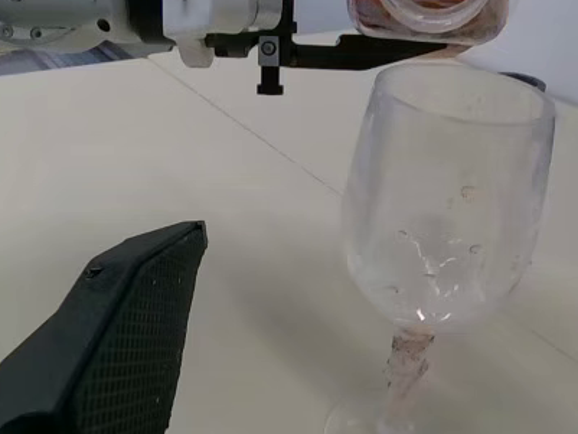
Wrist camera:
Question: Given 11 cm, is the surface at (59, 322) nearer the camera than that?
(1) Yes
(2) No
Answer: 1

Question: I'd like the distance from the camera to the surface at (363, 341).
(1) 33.0 cm
(2) 49.3 cm
(3) 73.9 cm
(4) 110.5 cm
Answer: 1

Question: How far does the camera sit from the surface at (376, 110)?
(1) 5.5 cm
(2) 10.1 cm
(3) 34.3 cm
(4) 18.6 cm
Answer: 4

Question: For this image, determine the depth of the surface at (284, 410).
(1) 15.3 cm
(2) 29.1 cm
Answer: 2

Question: How far does the surface at (300, 293) lie from the point of view of this shot?
(1) 8.6 cm
(2) 36.2 cm
(3) 4.2 cm
(4) 17.6 cm
Answer: 2

Question: Of the two, the surface at (299, 421) and the surface at (68, 29), which one is farther back?
(1) the surface at (68, 29)
(2) the surface at (299, 421)
Answer: 2

Question: Distance of the surface at (363, 341) relative to the surface at (68, 29)?
(1) 22.1 cm
(2) 4.4 cm
(3) 12.9 cm
(4) 7.6 cm
Answer: 1

